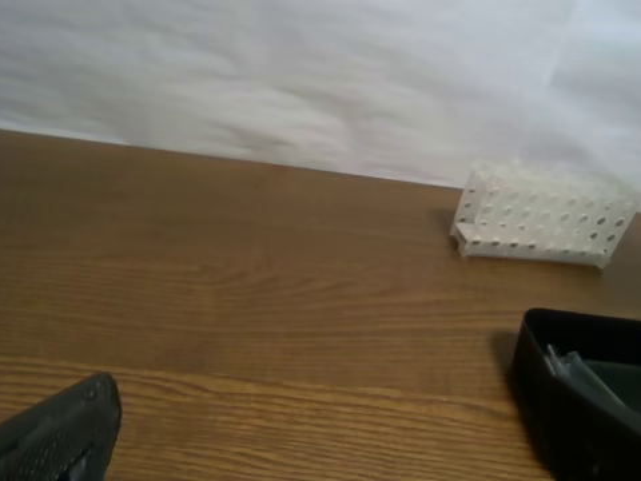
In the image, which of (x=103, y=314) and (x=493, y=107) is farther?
(x=493, y=107)

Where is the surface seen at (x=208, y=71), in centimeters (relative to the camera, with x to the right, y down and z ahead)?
(-14.6, -22.2, 57.1)

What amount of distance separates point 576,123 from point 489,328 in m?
0.38

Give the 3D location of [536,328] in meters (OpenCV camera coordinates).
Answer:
(0.172, 0.070, 0.339)

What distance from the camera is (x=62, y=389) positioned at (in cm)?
28.3

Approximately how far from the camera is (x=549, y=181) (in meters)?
0.46

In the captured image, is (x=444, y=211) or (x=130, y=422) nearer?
(x=130, y=422)

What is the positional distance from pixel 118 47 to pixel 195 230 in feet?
0.95

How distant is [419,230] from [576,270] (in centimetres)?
18.1

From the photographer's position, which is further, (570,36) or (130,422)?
(570,36)

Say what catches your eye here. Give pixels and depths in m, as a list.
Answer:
- white backdrop (309,67): 0.563 m

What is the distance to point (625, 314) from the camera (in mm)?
427

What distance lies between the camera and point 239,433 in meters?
0.27

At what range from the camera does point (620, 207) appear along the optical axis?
1.472 ft

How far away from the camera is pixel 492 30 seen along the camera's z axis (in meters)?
0.53

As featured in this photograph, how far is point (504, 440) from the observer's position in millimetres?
288

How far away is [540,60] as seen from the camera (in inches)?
21.62

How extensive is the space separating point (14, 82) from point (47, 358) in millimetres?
472
